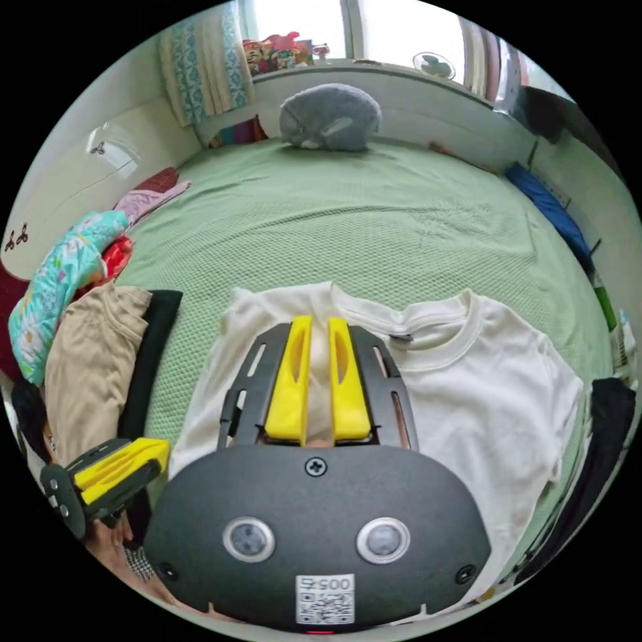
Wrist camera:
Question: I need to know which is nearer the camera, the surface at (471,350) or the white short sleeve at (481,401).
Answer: the white short sleeve at (481,401)

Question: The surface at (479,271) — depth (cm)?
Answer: 20.3 cm

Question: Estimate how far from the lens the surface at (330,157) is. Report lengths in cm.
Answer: 47.2 cm

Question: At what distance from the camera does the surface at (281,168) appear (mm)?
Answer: 431 mm

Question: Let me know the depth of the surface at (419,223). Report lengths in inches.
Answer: 10.6 in

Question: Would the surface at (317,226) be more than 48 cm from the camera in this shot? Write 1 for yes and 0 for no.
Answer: 0

